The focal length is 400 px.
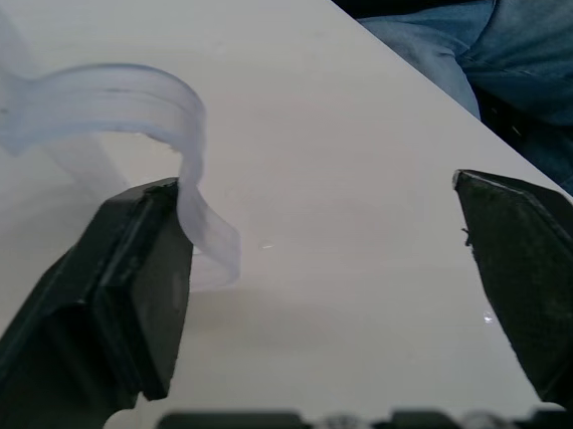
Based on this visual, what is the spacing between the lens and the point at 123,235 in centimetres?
6.5

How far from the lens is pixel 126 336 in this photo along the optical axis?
0.060m

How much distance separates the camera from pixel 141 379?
0.066 m

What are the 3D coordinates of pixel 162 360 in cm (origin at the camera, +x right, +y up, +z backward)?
(-2.2, -2.6, -7.0)

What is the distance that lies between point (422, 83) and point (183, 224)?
0.179 m

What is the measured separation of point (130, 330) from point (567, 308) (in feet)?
0.221

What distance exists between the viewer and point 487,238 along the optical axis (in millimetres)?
84

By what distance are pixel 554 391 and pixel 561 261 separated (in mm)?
22

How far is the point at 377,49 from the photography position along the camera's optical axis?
0.229 metres

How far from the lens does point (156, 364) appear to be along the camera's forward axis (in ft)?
0.220

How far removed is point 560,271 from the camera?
0.202 ft

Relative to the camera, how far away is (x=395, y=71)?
0.718 ft

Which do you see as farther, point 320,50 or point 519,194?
point 320,50

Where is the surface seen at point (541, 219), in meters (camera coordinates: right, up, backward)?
(0.044, -0.001, -0.067)

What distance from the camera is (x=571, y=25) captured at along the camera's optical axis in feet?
1.571

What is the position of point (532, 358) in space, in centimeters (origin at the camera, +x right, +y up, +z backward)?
(4.4, -2.6, -7.0)

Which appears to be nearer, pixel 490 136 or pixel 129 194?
pixel 129 194

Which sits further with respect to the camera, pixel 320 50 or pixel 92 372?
pixel 320 50
